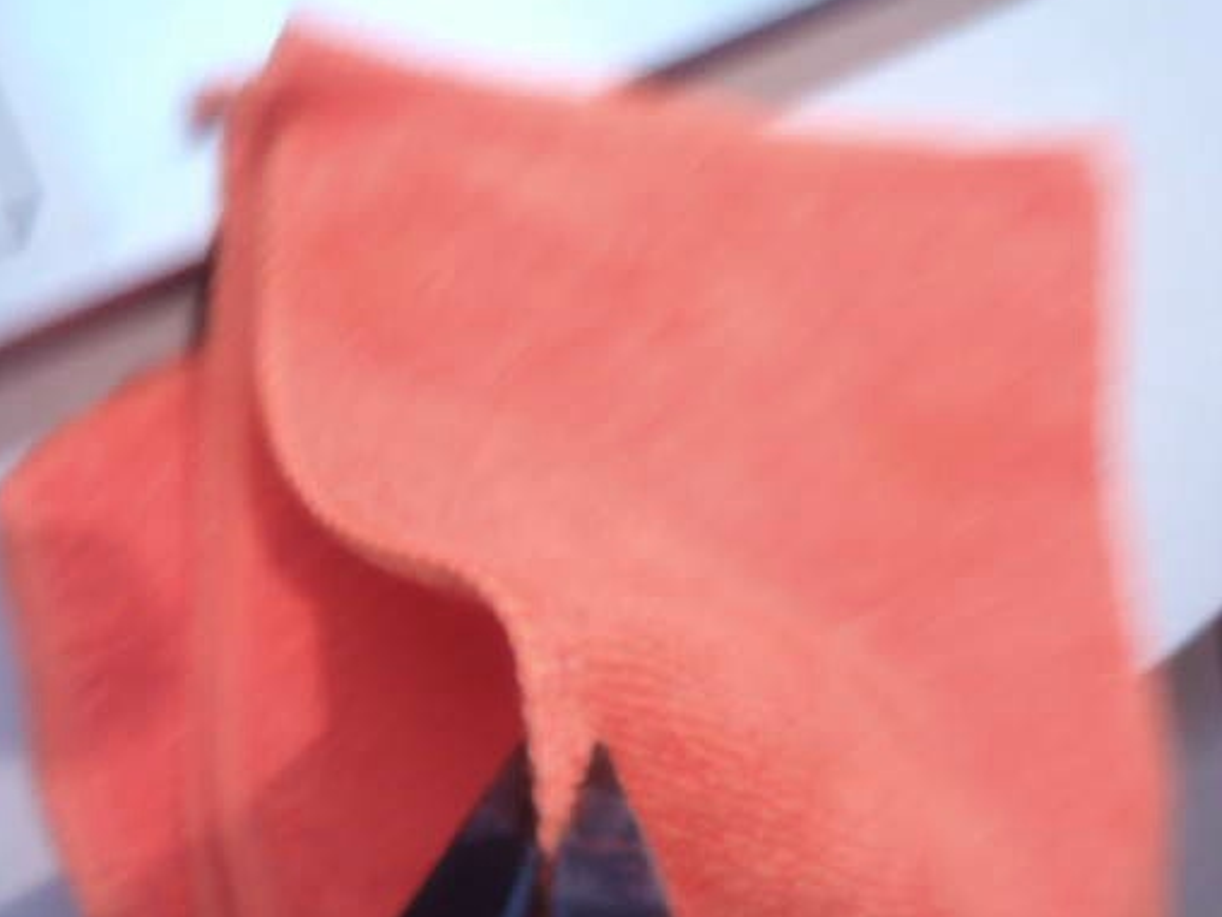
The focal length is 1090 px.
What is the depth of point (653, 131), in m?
0.164
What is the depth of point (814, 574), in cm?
16.3
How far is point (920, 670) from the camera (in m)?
0.168
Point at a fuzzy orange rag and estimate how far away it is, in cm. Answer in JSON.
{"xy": [643, 424], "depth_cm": 15.8}
